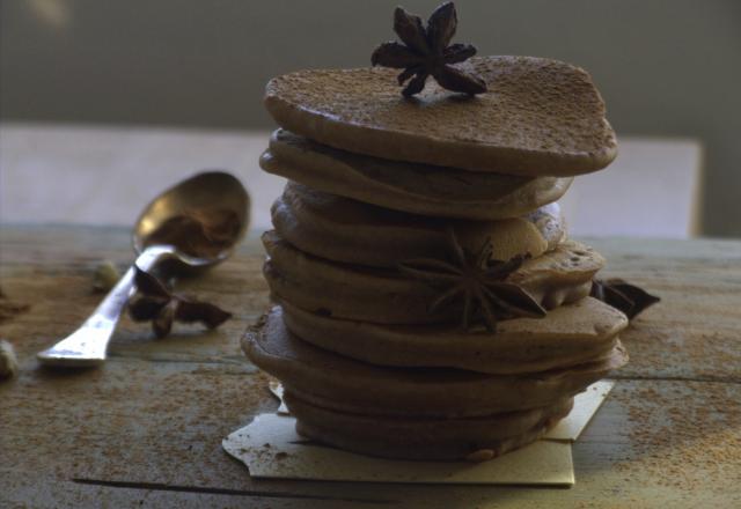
1. Please verify whether the lens is less than 920 mm from the pancake @ x=409, y=383. (Y/N)
Y
2. What's the depth of the tarnished silver spoon @ x=164, y=248 in this frame? Roughly is fine.
522 mm
3. If I'm looking through this camera, how far away is the stack of pancakes? Roughly is fine.
383 mm
4. Looking at this photo, what's the depth of the star anise @ x=475, y=285? Roughly is fine.
376 mm
